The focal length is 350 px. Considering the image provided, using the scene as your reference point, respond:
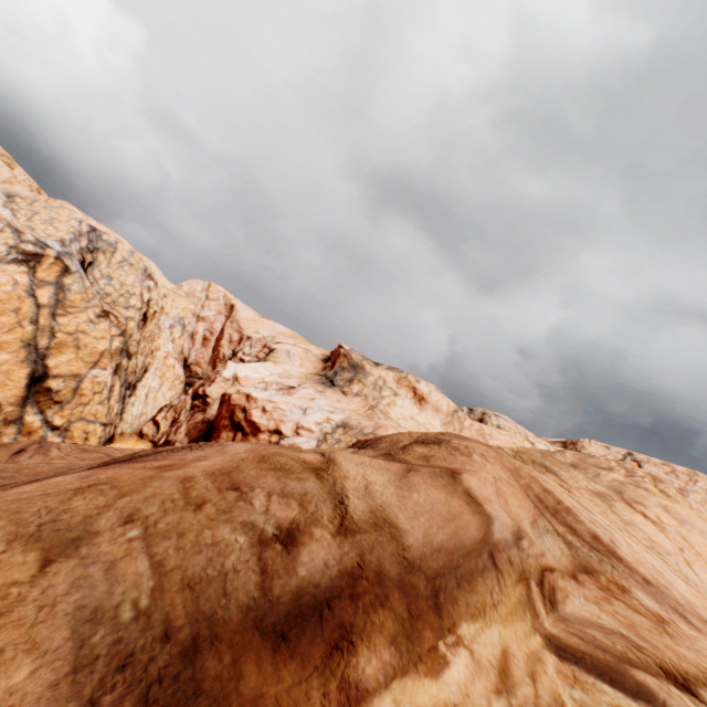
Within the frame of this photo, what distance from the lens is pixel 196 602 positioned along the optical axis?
260 centimetres

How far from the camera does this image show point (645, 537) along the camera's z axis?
7453 millimetres

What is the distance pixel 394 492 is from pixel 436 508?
502 mm

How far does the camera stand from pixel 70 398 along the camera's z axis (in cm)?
2500

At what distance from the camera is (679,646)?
12.5 feet

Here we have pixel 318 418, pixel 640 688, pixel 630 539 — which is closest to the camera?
pixel 640 688

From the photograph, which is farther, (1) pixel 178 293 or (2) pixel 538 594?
(1) pixel 178 293

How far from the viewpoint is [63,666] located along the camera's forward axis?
1886 millimetres

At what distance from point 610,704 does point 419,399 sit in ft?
117

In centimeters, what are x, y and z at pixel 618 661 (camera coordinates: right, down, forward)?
(253, 295, 339)

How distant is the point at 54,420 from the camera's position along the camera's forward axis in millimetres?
24516

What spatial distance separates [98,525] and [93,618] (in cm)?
84

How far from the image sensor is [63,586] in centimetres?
233

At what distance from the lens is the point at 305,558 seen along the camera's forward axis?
300 centimetres

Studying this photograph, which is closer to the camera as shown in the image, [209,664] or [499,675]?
[209,664]

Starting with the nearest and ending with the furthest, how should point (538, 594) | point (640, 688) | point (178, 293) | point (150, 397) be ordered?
point (640, 688)
point (538, 594)
point (150, 397)
point (178, 293)

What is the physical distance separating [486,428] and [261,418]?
82.5 feet

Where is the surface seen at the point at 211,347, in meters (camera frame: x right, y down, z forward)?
(-17.04, -0.73, 42.44)

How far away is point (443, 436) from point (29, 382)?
2746cm

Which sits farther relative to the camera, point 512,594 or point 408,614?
point 512,594

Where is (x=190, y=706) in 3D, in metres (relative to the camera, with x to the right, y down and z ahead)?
(-0.90, 1.96, 1.96)

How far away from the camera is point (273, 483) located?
3898 millimetres

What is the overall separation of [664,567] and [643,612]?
2.40 m
